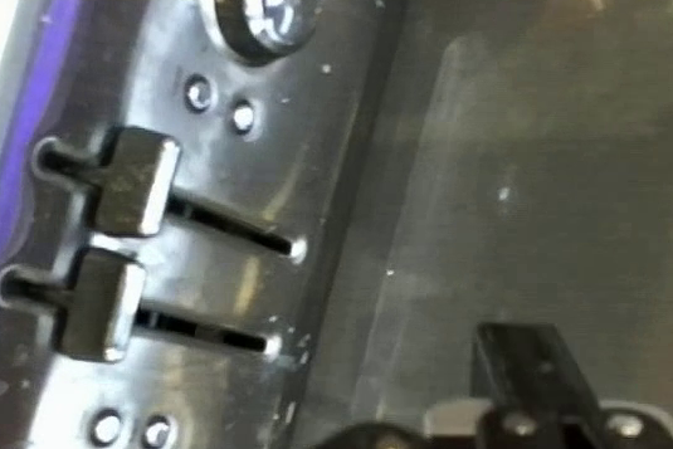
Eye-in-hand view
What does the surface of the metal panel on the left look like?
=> It is shiny and reflective, with bright patches of glare and some small specks.
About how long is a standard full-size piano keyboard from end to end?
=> About 1.2 metres.
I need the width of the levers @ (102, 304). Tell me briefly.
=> Something like 2 centimeters.
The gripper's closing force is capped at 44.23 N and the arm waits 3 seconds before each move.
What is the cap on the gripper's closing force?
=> The gripper's closing force is capped at 44.23 N.
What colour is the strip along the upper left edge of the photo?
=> Purple or violet-blue.
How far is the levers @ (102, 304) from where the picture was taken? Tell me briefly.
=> Estimated at 24 centimeters.
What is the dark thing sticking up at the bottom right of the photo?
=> It looks like part of the robot's gripper, with a dark finger and screws near its base.
